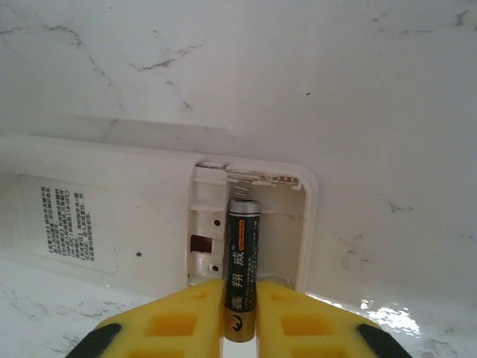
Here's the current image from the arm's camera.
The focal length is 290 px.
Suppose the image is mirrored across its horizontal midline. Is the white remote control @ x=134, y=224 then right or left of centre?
Left
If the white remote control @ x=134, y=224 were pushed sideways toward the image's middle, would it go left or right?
Right
